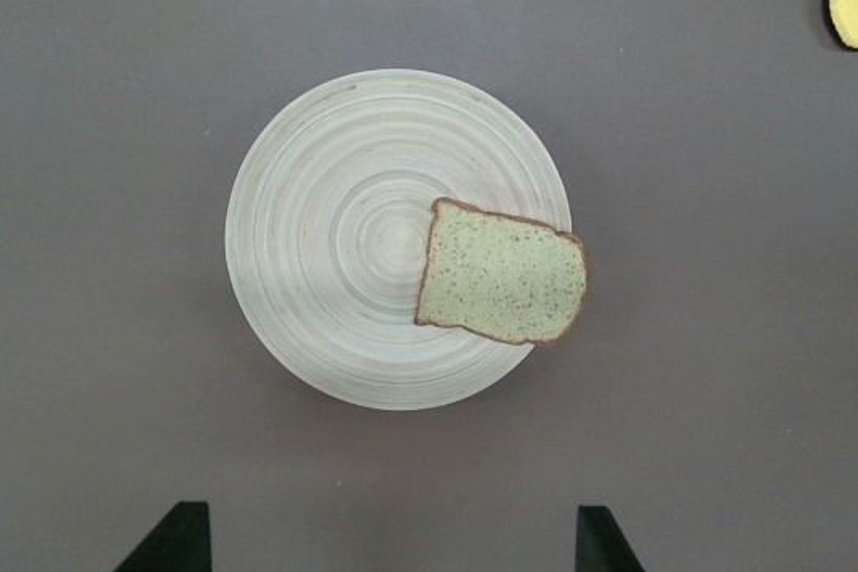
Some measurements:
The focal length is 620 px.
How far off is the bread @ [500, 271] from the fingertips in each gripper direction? 65 millimeters right; 39 millimeters up; 379 millimeters forward
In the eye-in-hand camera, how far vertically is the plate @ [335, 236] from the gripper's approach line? 69 millimeters up
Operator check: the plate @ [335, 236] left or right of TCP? Left
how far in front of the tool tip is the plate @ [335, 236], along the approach 406 millimeters
